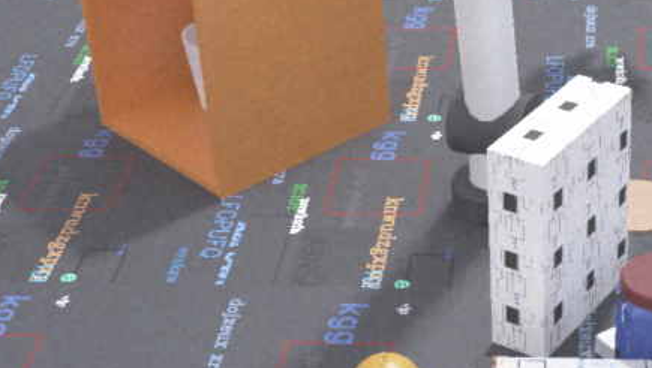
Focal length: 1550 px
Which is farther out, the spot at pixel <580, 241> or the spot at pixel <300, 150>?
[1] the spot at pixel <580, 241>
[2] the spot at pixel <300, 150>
[2] the spot at pixel <300, 150>
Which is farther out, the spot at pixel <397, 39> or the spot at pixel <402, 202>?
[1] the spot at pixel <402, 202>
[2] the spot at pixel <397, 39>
[2] the spot at pixel <397, 39>
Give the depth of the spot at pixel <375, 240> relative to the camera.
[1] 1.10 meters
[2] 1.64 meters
[2] 1.64 meters
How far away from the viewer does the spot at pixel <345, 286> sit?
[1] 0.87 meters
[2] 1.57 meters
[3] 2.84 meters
[2] 1.57 meters
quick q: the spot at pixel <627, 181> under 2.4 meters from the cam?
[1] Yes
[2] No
[1] Yes
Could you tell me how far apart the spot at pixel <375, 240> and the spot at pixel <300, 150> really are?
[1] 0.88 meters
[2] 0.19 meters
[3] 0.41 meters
[2] 0.19 meters
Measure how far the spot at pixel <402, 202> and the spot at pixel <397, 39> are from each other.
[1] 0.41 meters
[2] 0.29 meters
[1] 0.41 meters
